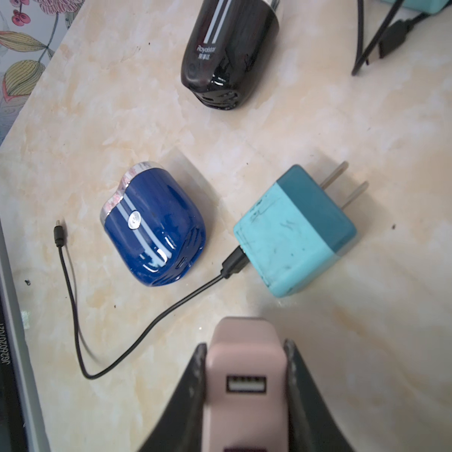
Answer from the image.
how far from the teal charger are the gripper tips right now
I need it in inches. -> 2.1
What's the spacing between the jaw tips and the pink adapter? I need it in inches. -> 0.8
